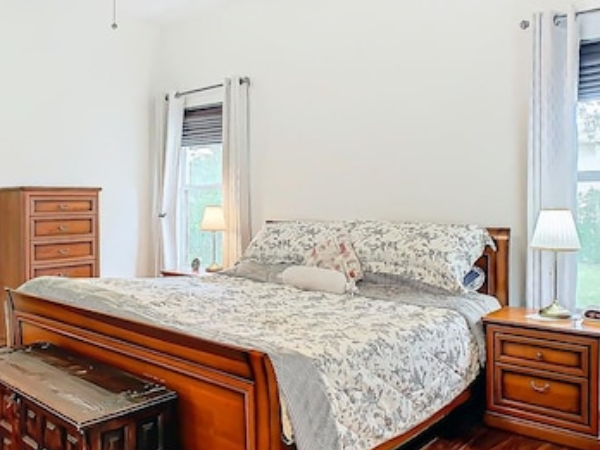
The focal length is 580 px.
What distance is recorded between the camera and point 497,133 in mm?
3669

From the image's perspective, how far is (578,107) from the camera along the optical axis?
3.46 m

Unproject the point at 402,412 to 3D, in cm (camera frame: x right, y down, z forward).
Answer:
(40, 76, 242)

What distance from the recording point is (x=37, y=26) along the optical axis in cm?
461

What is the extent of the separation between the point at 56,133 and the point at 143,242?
140cm

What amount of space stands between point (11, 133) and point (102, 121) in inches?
36.1

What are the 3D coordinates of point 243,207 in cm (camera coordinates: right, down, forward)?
(-49, -15, 486)

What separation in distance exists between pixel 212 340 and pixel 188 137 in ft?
12.2

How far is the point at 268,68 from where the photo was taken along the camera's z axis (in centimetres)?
475

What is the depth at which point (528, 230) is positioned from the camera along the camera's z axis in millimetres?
3487

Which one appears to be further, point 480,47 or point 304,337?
point 480,47

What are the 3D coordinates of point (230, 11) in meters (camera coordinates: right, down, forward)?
(-0.63, -1.90, 5.01)

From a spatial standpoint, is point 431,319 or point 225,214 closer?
point 431,319

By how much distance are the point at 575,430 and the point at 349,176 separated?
6.99 ft

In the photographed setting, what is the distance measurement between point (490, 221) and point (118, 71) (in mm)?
3608

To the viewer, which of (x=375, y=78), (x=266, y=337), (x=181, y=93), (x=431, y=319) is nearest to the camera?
(x=266, y=337)

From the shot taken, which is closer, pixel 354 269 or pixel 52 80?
pixel 354 269

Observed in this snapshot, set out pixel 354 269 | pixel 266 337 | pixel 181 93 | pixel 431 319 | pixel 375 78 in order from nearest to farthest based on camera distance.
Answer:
pixel 266 337, pixel 431 319, pixel 354 269, pixel 375 78, pixel 181 93

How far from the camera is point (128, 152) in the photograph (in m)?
5.43

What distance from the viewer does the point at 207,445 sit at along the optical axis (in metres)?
2.07

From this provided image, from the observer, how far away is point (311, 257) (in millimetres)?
3709

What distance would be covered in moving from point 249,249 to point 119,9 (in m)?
2.64

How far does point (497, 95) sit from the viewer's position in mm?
3670
